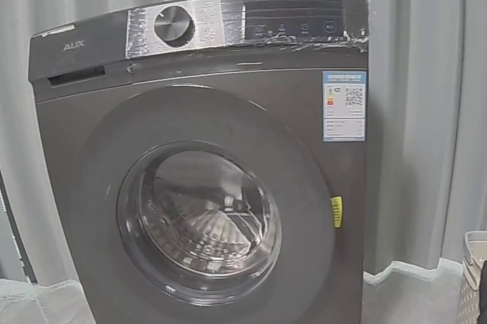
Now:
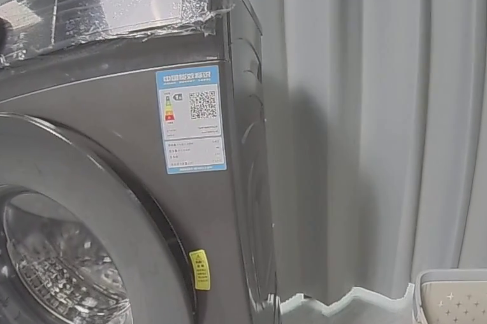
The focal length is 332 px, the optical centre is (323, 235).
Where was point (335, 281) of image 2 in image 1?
[381, 252]
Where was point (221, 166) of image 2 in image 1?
[361, 138]
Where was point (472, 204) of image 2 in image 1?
out of view
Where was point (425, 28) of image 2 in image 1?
[462, 41]
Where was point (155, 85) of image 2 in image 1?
[322, 80]
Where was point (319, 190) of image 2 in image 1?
[373, 173]
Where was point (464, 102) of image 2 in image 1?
out of view
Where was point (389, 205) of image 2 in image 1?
[428, 188]
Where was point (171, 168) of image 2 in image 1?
[327, 137]
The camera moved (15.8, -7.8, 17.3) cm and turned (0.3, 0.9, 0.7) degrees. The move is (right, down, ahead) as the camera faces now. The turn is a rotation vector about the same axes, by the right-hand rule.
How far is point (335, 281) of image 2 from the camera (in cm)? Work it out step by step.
Match in image 1: (381, 252)
Lens distortion: small
Corrected for the turn = (381, 252) rotated by (-0.3, -0.9, -0.7) degrees = (376, 253)
Shift in x = 376 - 335 = 41 px
Pixels from centre = 376 - 323 = 53 px
Depth = (focal length · move right - pixels from centre · move ahead) / shift = (332 · 15.8 - 53 · 17.3) / 41 = (5245.6 - 916.9) / 41 = 4328.7 / 41 = 105.6 cm
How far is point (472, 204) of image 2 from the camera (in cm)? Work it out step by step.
Match in image 1: out of view, so can't triangulate
Depth ≈ 106.5 cm
